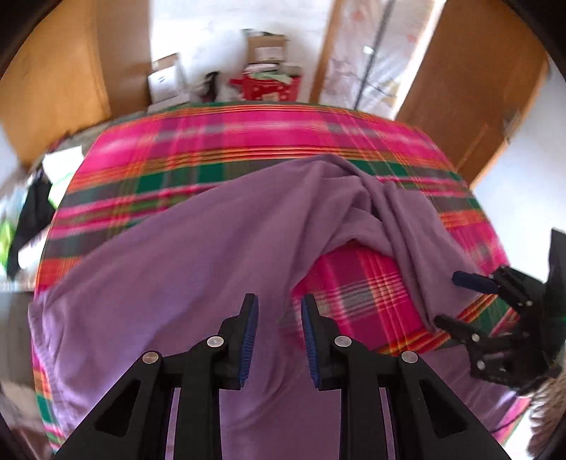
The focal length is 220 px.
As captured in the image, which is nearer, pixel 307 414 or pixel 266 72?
pixel 307 414

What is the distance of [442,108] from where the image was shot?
3.011 ft

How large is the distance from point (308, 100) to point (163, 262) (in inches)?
54.41

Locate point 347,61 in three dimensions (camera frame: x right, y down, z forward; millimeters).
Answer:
(473, -1300, 1107)

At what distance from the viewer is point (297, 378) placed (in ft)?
0.47

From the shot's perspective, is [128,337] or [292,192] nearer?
[128,337]

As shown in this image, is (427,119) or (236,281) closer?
(236,281)

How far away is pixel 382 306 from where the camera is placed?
189 mm

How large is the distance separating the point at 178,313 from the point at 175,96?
1224 mm

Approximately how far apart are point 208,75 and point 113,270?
1.24m

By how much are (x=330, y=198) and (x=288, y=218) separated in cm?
4.8

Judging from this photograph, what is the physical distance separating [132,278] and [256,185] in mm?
154

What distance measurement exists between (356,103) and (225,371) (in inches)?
75.06

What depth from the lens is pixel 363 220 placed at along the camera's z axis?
0.20 metres

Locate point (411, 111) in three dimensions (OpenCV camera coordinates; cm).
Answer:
(102.0, -103.6, 126.2)

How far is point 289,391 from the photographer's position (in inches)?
5.44

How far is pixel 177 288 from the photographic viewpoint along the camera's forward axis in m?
0.16

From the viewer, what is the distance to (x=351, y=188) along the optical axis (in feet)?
0.68

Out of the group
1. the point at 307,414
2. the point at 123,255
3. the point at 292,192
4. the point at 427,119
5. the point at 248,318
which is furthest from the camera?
the point at 427,119

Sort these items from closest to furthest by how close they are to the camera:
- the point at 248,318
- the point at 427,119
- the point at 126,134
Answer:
the point at 248,318 → the point at 126,134 → the point at 427,119

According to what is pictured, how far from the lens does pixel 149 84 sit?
0.79m

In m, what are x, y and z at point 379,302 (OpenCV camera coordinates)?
(0.094, 0.057, 0.192)

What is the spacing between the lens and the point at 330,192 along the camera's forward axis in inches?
8.38
